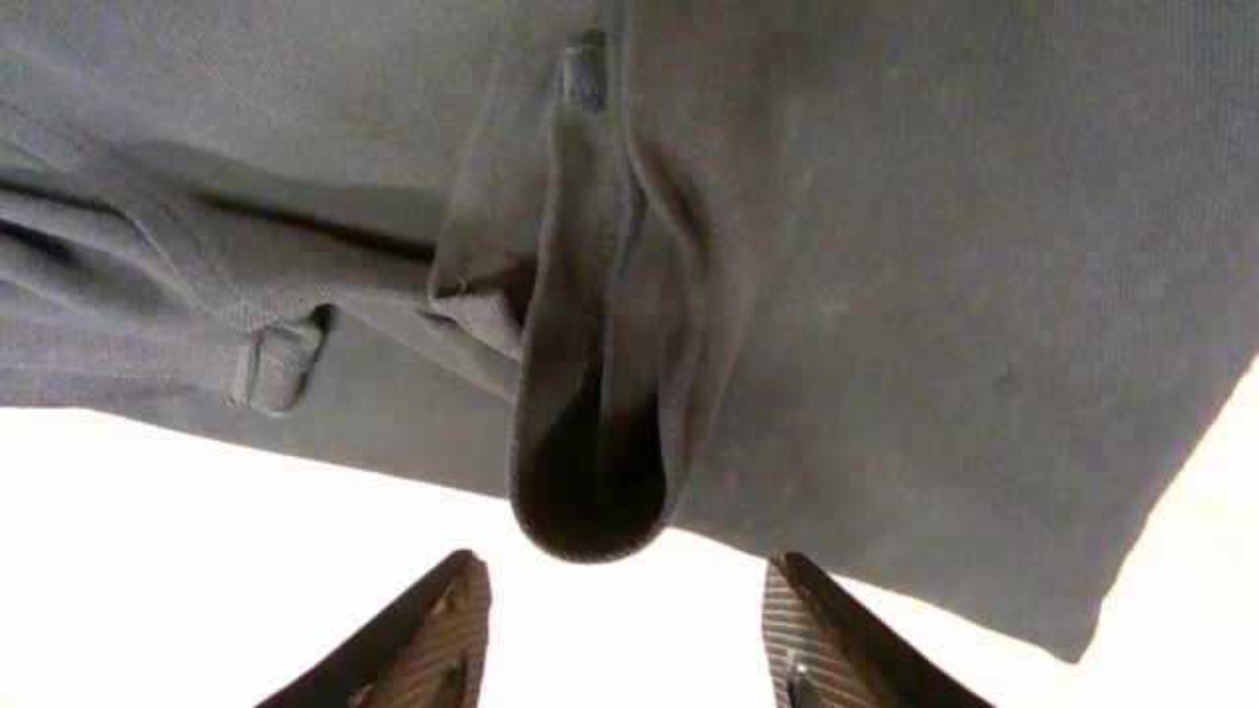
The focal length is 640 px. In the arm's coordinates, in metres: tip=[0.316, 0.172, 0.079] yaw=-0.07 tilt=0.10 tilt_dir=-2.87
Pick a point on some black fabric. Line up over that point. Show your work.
Black fabric: at (837, 282)
Where the gripper would land: (651, 368)
Error right in the image ≈ 0.041 m
Error up in the image ≈ 0.024 m
Image right, in the arm's axes = (cos(yaw), sin(yaw)) = (cos(-0.07), sin(-0.07)) = (0.998, -0.070)
Image up, in the arm's axes = (-sin(yaw), cos(yaw)) = (0.070, 0.998)
Move = error right × image right + error up × image up = 0.041 × (0.998, -0.070) + 0.024 × (0.070, 0.998) = (0.043, 0.021) m
Goal = tip + move = (0.316, 0.172) + (0.043, 0.021) = (0.359, 0.193) m
Length of the move = √(0.043² + 0.021²) = 0.048 m
Lined up already (within 0.02 m)? 0.048 ≥ 0.02, so no
